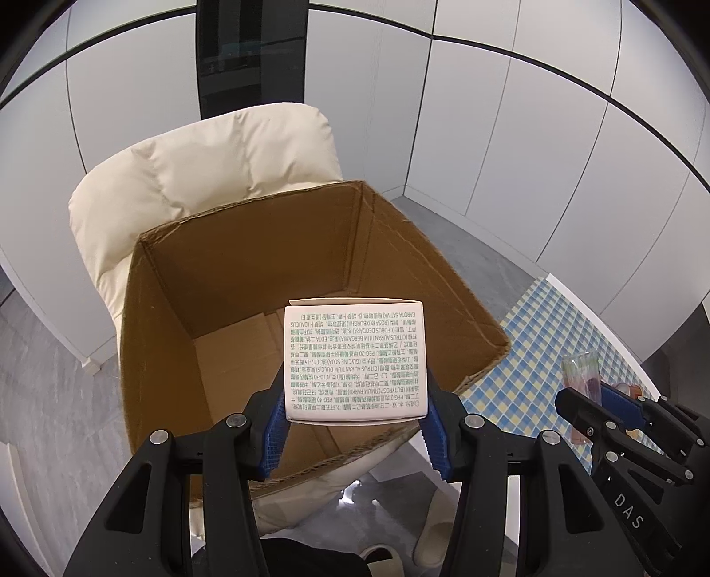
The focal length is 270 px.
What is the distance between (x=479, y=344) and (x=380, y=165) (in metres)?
1.272

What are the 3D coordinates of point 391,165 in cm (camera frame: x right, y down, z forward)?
(20.2, -71.6, 132.2)

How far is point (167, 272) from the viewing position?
276 mm

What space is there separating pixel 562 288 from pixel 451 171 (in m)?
0.999

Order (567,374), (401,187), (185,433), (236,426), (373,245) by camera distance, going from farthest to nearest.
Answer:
(401,187), (373,245), (185,433), (567,374), (236,426)

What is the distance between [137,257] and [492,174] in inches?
54.35

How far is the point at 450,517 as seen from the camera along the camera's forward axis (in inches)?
19.14

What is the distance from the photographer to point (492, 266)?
1225 millimetres

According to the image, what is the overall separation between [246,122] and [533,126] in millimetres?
1145

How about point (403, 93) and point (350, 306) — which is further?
point (403, 93)

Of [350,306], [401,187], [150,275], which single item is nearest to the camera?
[350,306]

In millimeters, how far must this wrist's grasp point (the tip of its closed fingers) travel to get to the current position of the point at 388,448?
277

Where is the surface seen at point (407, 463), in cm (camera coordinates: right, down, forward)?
(7.8, 23.5, 33.6)

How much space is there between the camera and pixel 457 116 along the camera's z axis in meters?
1.046

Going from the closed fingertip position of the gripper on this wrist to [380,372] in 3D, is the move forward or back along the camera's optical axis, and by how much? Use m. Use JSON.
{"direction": "back", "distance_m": 0.042}

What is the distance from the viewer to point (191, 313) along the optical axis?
341 mm

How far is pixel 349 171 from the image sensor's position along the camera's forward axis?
3.796 ft

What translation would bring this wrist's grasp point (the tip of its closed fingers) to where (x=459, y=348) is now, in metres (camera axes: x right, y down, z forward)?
(0.109, 0.015, 0.129)

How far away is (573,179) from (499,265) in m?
0.594

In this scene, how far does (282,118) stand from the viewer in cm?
40.0

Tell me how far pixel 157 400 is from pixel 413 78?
148.6 cm

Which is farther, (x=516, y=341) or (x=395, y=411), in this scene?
(x=516, y=341)

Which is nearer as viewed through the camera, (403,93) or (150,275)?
(150,275)

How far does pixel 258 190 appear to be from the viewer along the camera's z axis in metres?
0.451

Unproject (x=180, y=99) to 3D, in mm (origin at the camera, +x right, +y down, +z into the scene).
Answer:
(-463, -537, 469)

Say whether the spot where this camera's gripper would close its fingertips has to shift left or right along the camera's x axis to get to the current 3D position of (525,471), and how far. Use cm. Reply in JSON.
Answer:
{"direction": "right", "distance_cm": 5.3}

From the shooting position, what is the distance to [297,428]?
0.322m
